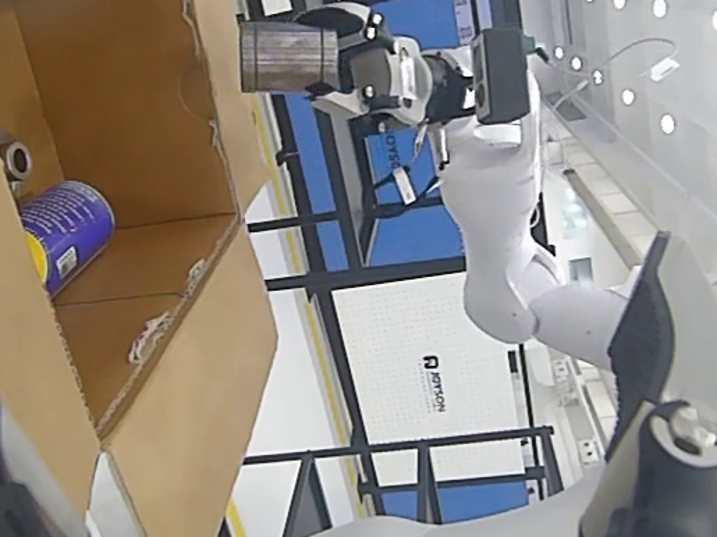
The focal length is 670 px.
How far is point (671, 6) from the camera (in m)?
5.707
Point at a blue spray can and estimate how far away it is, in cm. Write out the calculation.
Position in the image: (70, 224)
Edges: (33, 199), (91, 261)
Span in the image = √((91 - 33)² + (261 - 199)²) = 85 px
Physical span ≈ 6.0 cm
Depth = focal length · physical span / span in the image = 670 · 6.0 / 85 = 47.3 cm
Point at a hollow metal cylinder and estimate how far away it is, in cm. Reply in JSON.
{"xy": [281, 59], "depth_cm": 50.8}
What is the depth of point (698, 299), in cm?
10.9
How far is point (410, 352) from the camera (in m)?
3.761
